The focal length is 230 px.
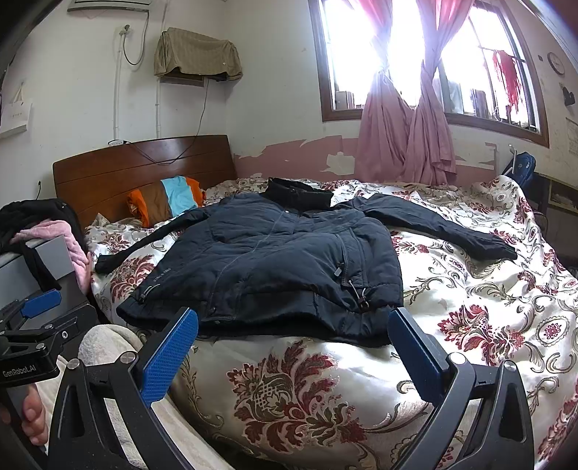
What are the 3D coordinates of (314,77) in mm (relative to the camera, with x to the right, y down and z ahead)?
(185, -1170, 1351)

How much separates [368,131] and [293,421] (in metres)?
1.53

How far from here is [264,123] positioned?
1662 millimetres

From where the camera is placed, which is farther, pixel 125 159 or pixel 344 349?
pixel 125 159

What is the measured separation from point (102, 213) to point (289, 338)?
49.94 inches

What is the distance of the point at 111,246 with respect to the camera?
66.9 cm

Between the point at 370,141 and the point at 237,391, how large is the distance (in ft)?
4.91

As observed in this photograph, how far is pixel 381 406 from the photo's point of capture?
15.1 cm

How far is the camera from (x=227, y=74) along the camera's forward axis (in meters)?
1.52

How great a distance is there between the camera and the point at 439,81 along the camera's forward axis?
3.133 feet

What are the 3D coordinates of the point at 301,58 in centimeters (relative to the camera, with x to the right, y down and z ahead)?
(8.7, -136.1, 132.8)

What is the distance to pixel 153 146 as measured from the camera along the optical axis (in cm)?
119.2

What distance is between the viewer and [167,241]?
542mm

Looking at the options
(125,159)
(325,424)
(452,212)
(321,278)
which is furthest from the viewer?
(125,159)

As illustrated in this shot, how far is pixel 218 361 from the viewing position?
0.26 m

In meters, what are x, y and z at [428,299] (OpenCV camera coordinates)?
(0.205, 0.093, 0.272)

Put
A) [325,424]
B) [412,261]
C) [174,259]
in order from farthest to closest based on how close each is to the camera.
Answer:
[174,259] > [412,261] > [325,424]

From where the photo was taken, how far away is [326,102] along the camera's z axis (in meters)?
1.40

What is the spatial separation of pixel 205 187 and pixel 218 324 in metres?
1.52

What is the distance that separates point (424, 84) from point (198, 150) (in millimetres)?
1674

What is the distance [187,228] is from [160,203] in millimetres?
672

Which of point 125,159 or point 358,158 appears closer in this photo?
point 125,159
